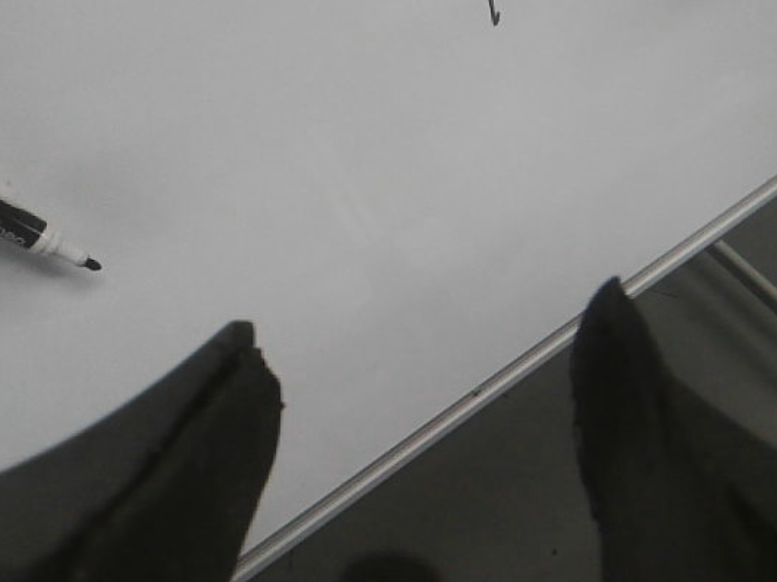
How far across, left or right, is the whiteboard located at (x=266, y=99) from the jaws? (Unit: m) Return JSON. Use signs: + is left. Answer: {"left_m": 0.076}
From the fingertips, how far forward (along the gripper axis) is the whiteboard located at (x=266, y=99)? (Unit: m) Return JSON. Answer: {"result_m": 0.263}
How far are the fingers' ends from the marker located at (x=9, y=220)? (Unit: m) Return JSON. Answer: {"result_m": 0.254}
